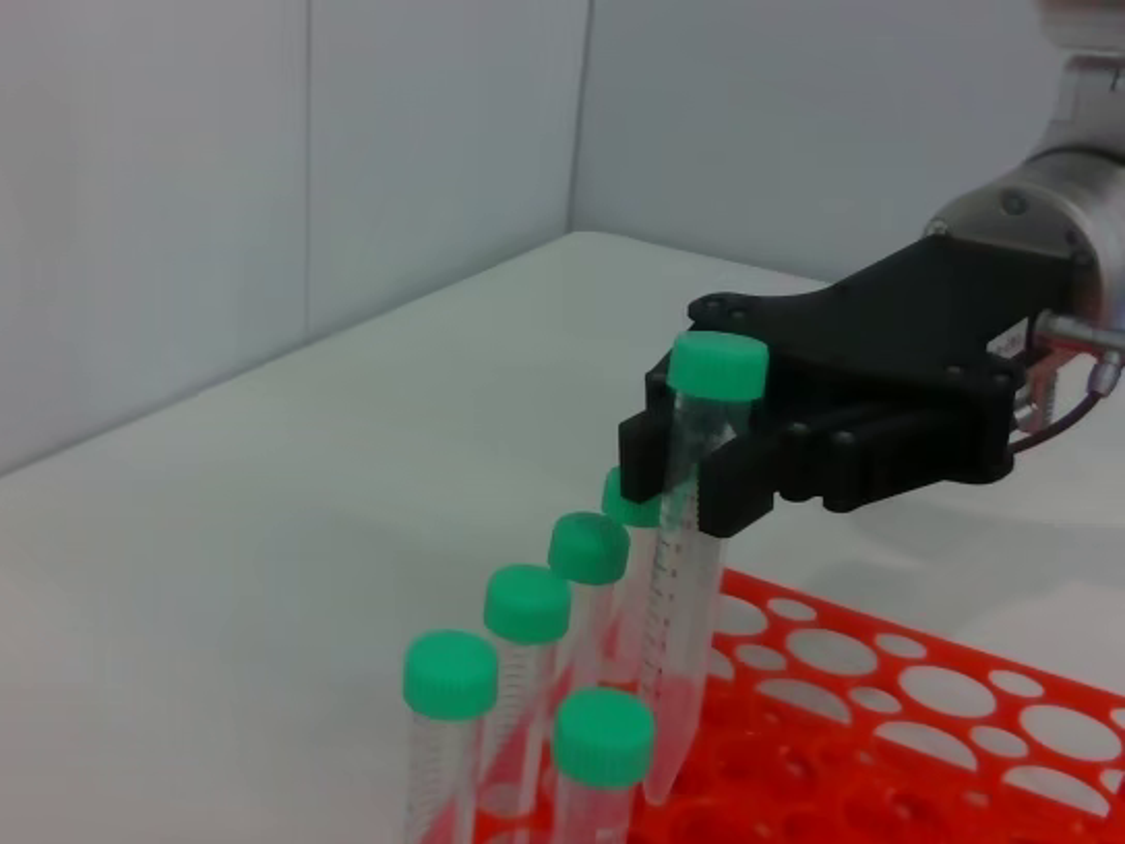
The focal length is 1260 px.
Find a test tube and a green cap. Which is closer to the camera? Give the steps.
Test tube: at (718, 371), depth ≈ 31.5 cm
Green cap: at (602, 725), depth ≈ 25.9 cm
Comparison: 25.9 < 31.5
Closer: green cap
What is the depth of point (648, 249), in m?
1.04
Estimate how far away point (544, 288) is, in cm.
91.4
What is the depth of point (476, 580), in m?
0.54
